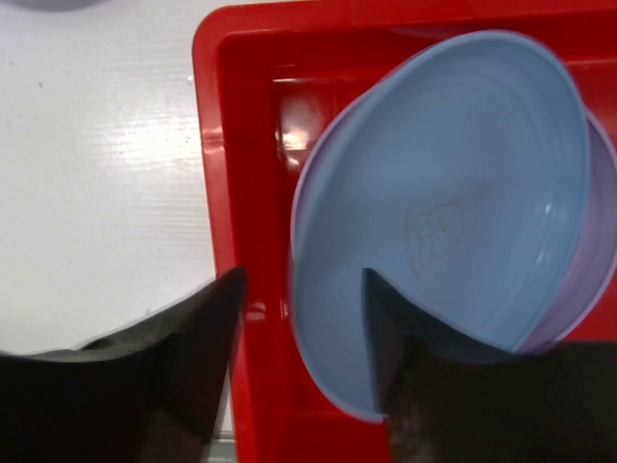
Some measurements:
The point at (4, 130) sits 27.2 cm from the camera.
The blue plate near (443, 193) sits 23.2 cm from the camera.
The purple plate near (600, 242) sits 24.2 cm from the camera.
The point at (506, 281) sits 23.2 cm from the camera.
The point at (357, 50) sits 20.1 cm from the camera.
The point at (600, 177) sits 23.5 cm from the camera.
